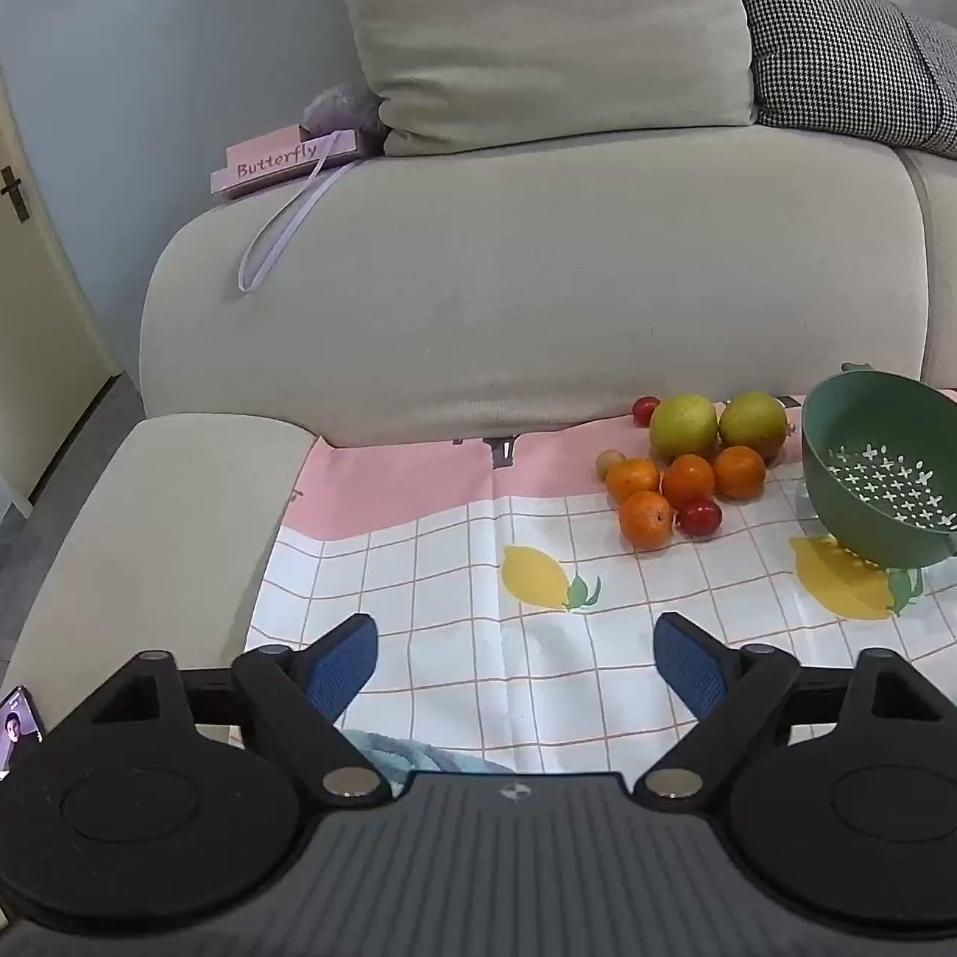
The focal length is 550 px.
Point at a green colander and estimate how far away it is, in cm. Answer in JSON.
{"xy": [906, 476], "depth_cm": 43.6}
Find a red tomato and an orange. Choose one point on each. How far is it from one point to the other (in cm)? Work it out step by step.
Red tomato: pixel (701, 516), depth ≈ 42.6 cm
Orange: pixel (644, 516), depth ≈ 41.9 cm
Gap in the image plane ≈ 5.0 cm
Depth gap = 42.6 - 41.9 = 0.7 cm
Straight-line distance = √(gap in the image plane² + depth gap²) = √(5.0² + 0.7²) = 5.0 cm
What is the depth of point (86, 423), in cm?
170.0
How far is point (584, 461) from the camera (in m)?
0.518
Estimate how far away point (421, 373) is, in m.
0.562
